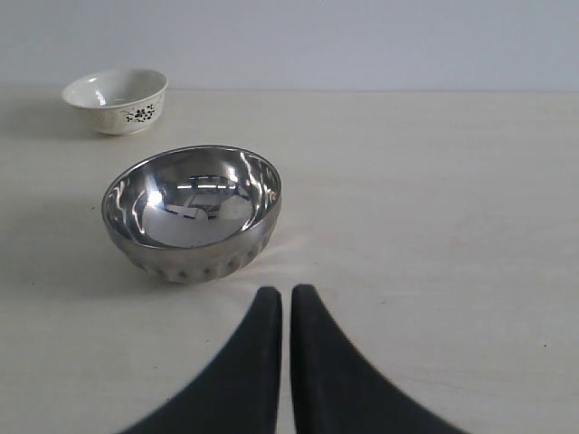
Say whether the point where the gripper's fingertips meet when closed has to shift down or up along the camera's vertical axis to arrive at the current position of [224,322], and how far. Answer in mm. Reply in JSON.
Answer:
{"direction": "down", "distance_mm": 59}

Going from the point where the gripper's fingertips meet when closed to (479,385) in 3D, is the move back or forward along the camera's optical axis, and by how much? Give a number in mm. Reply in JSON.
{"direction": "forward", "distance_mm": 165}

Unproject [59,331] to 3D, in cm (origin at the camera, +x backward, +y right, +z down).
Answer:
(-32.3, -16.4, 9.5)

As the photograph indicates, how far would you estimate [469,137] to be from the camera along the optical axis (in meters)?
0.551

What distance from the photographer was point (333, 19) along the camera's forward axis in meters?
0.618

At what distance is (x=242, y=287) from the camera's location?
0.354 metres

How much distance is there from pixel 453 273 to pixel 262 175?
0.579 ft

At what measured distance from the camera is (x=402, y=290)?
1.149 ft

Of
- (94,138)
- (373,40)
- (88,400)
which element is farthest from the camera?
(373,40)

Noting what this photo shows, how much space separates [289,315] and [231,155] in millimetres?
303

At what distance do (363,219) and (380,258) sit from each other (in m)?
0.053

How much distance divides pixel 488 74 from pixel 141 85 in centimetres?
49.0

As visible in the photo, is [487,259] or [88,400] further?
[487,259]

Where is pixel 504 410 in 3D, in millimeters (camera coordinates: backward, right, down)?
(-271, 130, 128)

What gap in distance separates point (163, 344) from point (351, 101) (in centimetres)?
44.8

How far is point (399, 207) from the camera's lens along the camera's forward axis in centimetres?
43.8

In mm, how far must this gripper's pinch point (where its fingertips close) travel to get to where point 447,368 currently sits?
219

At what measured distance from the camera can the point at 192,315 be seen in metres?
0.333

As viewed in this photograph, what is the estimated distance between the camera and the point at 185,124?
1.946 feet

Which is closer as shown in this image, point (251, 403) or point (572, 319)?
point (251, 403)

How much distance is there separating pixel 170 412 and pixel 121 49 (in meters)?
0.690

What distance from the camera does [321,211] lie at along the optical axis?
43.4cm

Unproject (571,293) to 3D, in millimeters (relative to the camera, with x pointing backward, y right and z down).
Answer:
(-346, 218, 73)

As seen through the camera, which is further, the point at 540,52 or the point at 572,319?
the point at 540,52

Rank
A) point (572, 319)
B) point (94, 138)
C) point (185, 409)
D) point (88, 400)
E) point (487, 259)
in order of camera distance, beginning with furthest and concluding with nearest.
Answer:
point (94, 138) → point (487, 259) → point (572, 319) → point (88, 400) → point (185, 409)

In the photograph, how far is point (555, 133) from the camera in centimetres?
55.9

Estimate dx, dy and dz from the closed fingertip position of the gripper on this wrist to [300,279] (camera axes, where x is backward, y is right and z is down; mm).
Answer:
(-241, 11, 34)
